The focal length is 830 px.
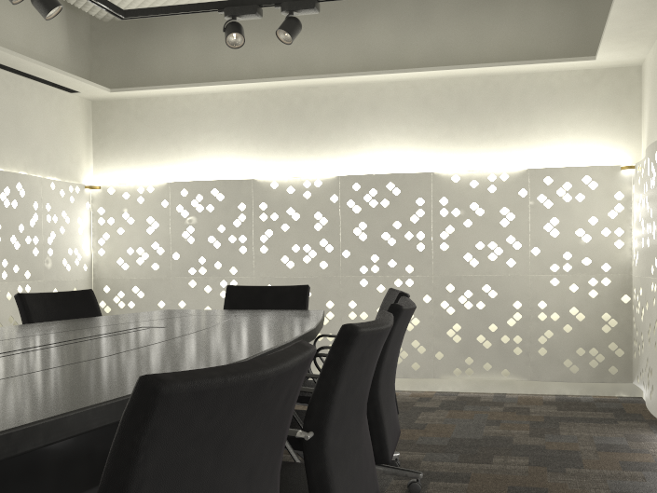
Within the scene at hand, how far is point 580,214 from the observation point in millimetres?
5005

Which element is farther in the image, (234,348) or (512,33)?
(512,33)

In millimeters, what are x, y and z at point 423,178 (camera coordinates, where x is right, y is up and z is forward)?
(599, 427, 5230)

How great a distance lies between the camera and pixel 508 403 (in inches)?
193

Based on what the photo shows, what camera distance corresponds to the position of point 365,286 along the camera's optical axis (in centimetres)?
534

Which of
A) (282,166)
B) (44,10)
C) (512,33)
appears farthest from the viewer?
(282,166)

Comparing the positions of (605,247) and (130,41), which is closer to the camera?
(605,247)

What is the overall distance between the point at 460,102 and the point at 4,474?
430 centimetres

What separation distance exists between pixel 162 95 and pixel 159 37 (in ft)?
1.35

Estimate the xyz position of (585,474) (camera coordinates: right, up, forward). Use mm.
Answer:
(1030, -914, 3273)

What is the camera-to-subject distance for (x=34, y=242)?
513 centimetres

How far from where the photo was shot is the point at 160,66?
583 cm

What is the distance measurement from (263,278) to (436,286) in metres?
1.15

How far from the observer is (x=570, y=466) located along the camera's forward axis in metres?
3.40

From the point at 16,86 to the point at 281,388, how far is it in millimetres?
4505

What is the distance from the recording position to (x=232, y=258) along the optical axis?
5.55 metres

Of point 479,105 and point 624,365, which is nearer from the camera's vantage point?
point 624,365

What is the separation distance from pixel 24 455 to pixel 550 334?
13.5ft

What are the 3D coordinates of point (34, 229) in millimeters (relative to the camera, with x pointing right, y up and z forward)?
(-1823, 103, 5125)

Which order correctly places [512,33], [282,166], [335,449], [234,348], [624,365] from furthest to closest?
[282,166]
[512,33]
[624,365]
[234,348]
[335,449]

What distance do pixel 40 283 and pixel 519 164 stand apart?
10.2 feet

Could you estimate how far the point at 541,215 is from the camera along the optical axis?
16.6ft

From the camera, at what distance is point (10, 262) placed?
491 centimetres
